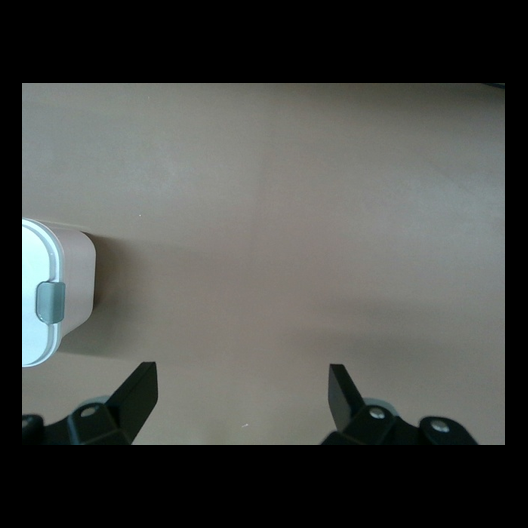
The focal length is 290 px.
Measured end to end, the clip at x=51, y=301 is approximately 6.8 centimetres.
